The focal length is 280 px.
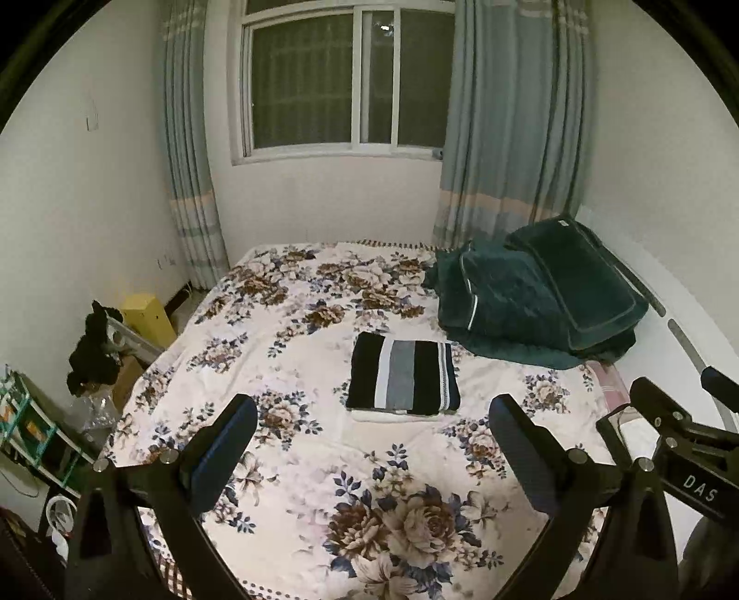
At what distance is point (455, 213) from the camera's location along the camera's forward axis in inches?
59.08

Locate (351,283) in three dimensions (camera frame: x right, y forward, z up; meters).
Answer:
(-0.092, 1.226, 0.129)

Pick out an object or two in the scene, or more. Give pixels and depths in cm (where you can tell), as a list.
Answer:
- small shelf (28, 429)
- floral bedspread (296, 443): 65.3 cm
- yellow box (148, 319): 131.4 cm

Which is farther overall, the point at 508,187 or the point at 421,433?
the point at 508,187

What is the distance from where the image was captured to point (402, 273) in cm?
128.0

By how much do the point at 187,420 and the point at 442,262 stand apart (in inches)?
43.52

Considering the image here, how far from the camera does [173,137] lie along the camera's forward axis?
51.19 inches

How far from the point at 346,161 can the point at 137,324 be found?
64.11 inches

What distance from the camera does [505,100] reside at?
1258 millimetres

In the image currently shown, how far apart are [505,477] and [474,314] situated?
20.38 inches

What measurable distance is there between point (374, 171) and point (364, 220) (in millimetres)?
312

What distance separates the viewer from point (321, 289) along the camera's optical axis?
3.936ft

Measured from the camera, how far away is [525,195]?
1409 mm

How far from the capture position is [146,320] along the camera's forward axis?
130.4cm

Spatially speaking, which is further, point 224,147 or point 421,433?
point 224,147

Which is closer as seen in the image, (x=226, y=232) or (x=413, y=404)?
(x=413, y=404)

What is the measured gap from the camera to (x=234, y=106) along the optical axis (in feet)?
4.596

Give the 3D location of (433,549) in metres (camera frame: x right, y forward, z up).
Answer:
(0.129, 0.443, -0.501)
